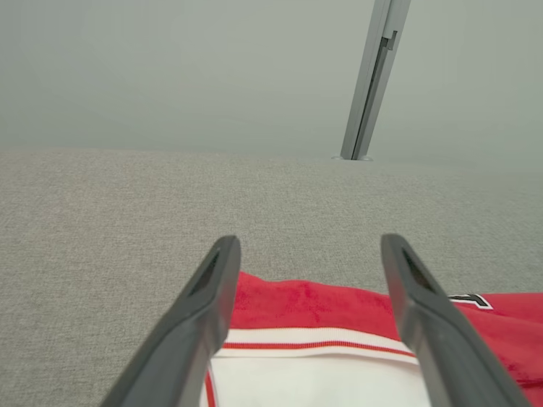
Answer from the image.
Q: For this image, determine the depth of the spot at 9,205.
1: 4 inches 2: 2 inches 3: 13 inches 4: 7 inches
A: 3
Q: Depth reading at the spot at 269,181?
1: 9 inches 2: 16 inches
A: 2
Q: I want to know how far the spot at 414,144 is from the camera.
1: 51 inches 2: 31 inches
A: 2
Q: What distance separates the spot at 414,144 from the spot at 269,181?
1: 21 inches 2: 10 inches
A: 1
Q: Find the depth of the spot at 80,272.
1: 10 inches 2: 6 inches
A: 1
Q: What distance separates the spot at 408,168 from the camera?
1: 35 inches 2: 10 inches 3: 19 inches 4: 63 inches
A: 3
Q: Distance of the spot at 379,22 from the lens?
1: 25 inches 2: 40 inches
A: 1
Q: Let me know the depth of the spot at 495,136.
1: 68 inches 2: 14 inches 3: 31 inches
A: 3
